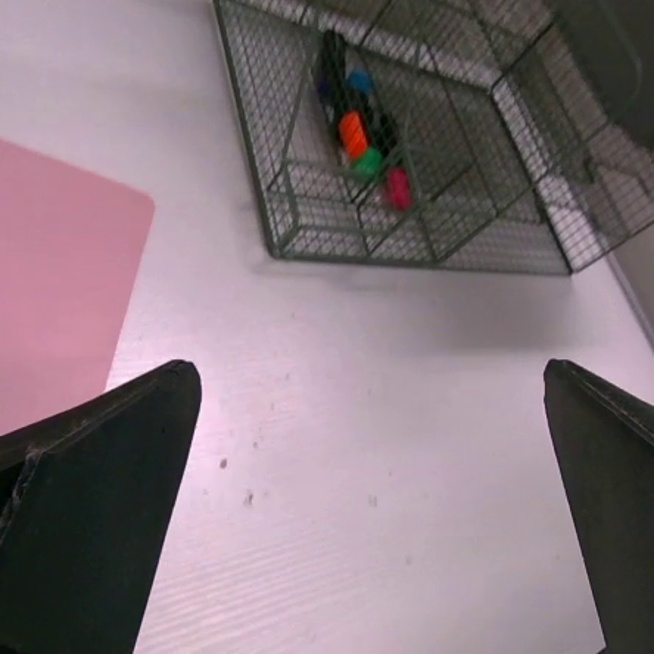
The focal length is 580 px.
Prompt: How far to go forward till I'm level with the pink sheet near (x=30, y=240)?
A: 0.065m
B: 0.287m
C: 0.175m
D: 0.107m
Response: C

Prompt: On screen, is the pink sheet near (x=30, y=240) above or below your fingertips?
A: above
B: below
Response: A

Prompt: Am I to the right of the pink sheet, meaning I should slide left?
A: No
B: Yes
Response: B

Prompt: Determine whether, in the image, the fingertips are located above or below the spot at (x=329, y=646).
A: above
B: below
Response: A

